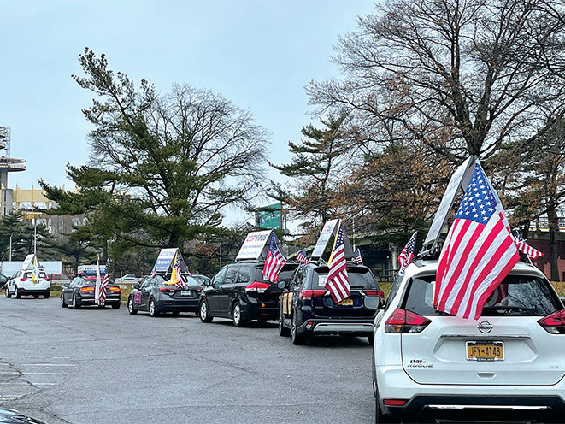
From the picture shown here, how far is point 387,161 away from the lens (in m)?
30.9

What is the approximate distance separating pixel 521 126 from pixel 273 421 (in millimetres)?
25755

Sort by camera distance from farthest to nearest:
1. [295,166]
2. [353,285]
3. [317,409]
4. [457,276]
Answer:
[295,166] > [353,285] > [317,409] > [457,276]

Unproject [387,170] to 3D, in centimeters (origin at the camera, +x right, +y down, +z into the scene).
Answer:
(418, -165, 3109)

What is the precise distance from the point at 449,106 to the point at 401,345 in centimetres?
2663

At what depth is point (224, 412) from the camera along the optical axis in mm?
8326

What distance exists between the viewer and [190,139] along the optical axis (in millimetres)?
47391

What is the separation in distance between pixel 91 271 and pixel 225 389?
36831 millimetres

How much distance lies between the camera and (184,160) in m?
44.2

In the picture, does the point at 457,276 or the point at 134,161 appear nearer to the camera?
the point at 457,276

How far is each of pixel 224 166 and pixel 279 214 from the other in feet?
42.5

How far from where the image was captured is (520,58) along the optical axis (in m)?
21.8

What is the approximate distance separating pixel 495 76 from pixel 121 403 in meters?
20.4

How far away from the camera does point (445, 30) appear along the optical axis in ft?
106

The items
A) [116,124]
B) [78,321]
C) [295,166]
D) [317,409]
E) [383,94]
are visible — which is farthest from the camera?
[295,166]

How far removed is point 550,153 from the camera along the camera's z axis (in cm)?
2224

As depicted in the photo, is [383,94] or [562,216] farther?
[562,216]

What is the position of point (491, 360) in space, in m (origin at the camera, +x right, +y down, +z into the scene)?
(1.72, 1.22, 6.45)

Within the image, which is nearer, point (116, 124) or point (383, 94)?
point (383, 94)

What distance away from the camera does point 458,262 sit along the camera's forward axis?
6.92 meters

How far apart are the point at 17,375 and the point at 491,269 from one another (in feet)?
25.0

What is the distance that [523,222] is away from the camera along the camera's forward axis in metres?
34.9

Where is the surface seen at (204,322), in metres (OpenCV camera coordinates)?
(-2.26, 3.22, 22.77)
